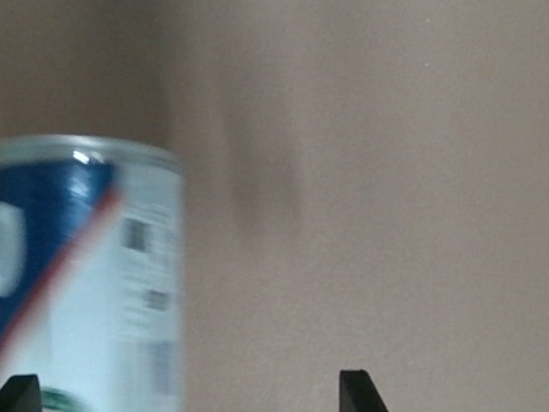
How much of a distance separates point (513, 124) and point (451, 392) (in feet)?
0.42

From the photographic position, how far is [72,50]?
0.26 meters

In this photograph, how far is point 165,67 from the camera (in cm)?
25.9

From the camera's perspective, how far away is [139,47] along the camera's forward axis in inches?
10.14

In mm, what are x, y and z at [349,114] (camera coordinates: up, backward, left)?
(43, -266, -35)

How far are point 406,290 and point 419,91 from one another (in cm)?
9.3

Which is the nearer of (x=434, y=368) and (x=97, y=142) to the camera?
(x=97, y=142)

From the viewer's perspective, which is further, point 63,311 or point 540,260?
point 540,260

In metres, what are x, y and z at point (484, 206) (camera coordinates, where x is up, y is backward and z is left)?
(0.000, -0.272, -0.097)

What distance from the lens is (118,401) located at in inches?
6.86

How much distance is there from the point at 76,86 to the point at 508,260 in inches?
8.56

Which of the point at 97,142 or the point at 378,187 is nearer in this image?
the point at 97,142

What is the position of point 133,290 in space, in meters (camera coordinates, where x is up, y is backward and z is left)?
(-0.027, -0.181, 0.046)

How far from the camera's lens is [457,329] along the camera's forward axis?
0.891ft

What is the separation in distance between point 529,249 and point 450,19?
113 millimetres

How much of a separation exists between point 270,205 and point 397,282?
2.73 inches

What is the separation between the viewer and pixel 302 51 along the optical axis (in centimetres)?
26.4

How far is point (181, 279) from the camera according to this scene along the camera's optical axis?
10.27 inches

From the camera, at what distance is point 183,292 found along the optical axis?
0.26 metres

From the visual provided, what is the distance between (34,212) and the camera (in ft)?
0.56

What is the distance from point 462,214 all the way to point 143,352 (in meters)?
0.16
